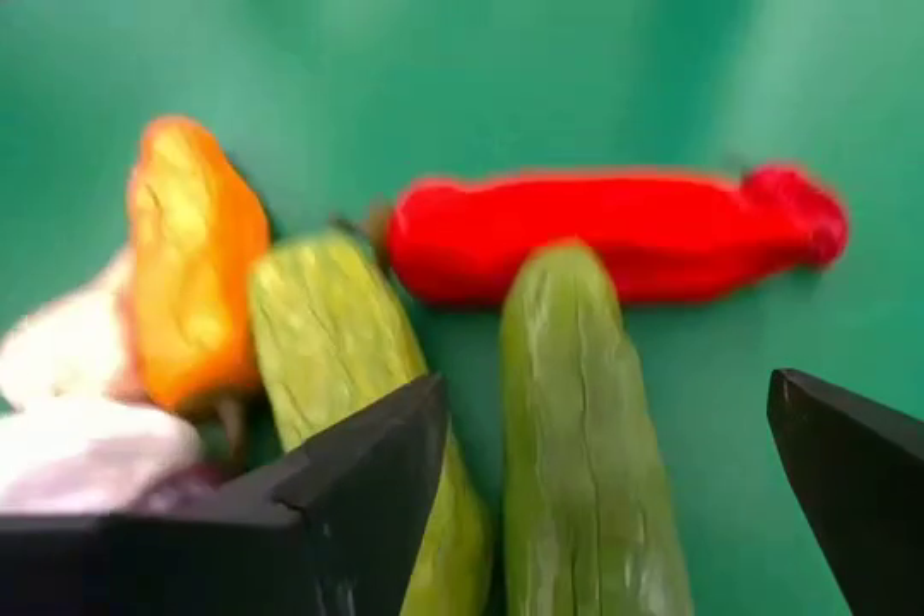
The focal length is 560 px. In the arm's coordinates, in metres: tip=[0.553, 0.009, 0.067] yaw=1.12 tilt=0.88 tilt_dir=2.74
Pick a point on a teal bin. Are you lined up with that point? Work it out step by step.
Teal bin: at (921, 96)
Going straight down, the gripper lands at: (597, 442)
Error right in the picture ≈ 0.128 m
Error up in the picture ≈ 0.135 m
Picture right, in the arm's axes = (cos(yaw), sin(yaw)) = (cos(1.12), sin(1.12)) = (0.436, 0.900)
Picture up, in the arm's axes = (-sin(yaw), cos(yaw)) = (-0.900, 0.436)
Move = error right × picture right + error up × picture up = 0.128 × (0.436, 0.900) + 0.135 × (-0.900, 0.436) = (-0.066, 0.174) m
Target = tip + move = (0.553, 0.009) + (-0.066, 0.174) = (0.487, 0.183) m
Distance to move = √((-0.066)² + 0.174²) = 0.186 m
Lined up (within 0.02 m)? 0.186 ≥ 0.02, so no
